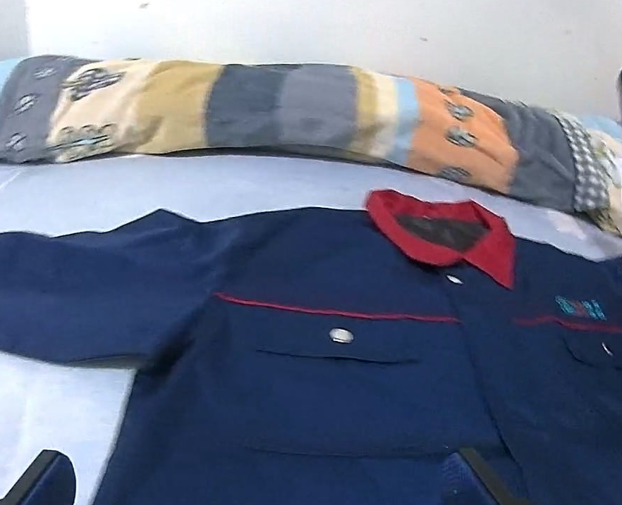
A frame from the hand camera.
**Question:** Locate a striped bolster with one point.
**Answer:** column 250, row 109

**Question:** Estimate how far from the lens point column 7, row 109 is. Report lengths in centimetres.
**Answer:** 59.5 cm

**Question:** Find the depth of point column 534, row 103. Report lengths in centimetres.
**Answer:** 107.4 cm

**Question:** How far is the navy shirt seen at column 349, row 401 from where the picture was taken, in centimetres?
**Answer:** 27.4 cm

